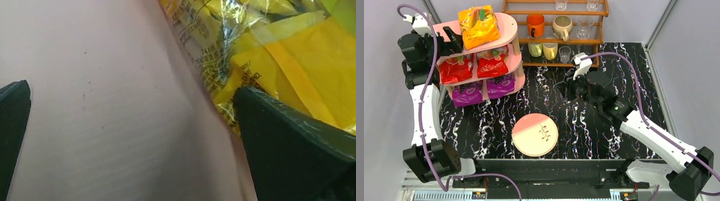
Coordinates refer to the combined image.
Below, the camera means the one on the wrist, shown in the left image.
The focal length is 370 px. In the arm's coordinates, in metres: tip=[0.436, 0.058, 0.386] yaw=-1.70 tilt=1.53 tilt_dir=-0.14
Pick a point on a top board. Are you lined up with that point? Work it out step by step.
Top board: pixel (23, 26)
Spot straight below the gripper: (126, 109)
Offset right in the image ~ -0.051 m
Offset up in the image ~ 0.039 m
Image right, in the arm's axes = (cos(yaw), sin(yaw)) = (cos(-1.70), sin(-1.70)) = (-0.129, -0.992)
Image up, in the arm's axes = (-sin(yaw), cos(yaw)) = (0.992, -0.129)
Move = offset right * image right + offset up * image up = -0.051 * (-0.129, -0.992) + 0.039 * (0.992, -0.129) = (0.045, 0.046) m
Goal = tip + move = (0.436, 0.058) + (0.045, 0.046) = (0.481, 0.104) m
Length of the move = sqrt(0.045**2 + 0.046**2) = 0.064 m
Lined up (within 0.02 m)? 0.064 >= 0.02, so no
